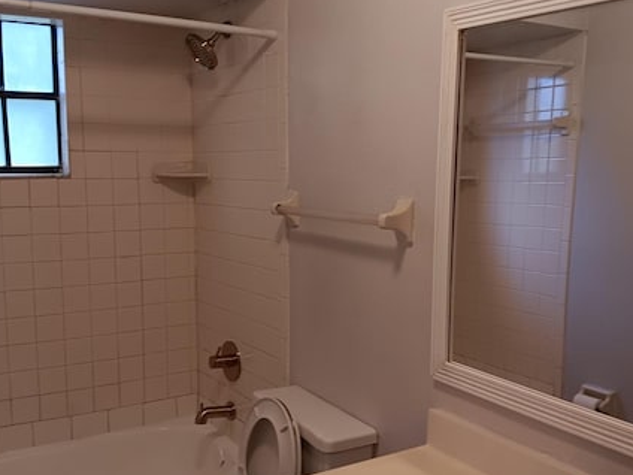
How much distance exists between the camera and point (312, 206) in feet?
8.17

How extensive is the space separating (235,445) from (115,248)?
103 cm

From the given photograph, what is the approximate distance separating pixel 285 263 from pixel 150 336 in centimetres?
102

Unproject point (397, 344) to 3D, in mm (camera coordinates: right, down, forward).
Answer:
(235, 309, 2061)

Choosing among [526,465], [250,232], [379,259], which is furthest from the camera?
[250,232]

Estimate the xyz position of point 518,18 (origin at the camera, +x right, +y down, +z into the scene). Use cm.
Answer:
(46, -50, 166)

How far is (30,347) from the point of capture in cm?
308

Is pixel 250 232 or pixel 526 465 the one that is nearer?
pixel 526 465

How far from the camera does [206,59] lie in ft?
9.31

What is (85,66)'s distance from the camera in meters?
3.12

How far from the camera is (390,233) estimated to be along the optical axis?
208 cm

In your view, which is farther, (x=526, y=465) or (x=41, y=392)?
(x=41, y=392)

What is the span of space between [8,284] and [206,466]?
1161 mm

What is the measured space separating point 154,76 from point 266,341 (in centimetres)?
133

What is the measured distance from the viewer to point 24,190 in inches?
118

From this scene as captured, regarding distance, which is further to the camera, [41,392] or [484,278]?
[41,392]

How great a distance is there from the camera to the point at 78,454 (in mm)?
3080

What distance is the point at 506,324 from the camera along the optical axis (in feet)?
5.79

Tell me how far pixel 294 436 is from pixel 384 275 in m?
0.58

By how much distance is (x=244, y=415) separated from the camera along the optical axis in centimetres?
301

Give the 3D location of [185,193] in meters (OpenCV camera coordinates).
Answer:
(-0.61, -0.20, 3.36)

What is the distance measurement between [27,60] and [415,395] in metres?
2.26

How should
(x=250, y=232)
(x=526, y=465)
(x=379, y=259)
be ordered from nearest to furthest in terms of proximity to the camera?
1. (x=526, y=465)
2. (x=379, y=259)
3. (x=250, y=232)
